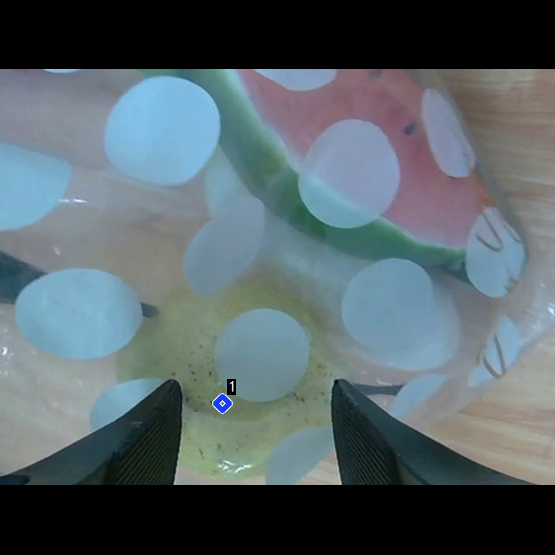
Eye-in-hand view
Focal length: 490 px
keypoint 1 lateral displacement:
left 0.4 in
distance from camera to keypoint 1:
5.6 in
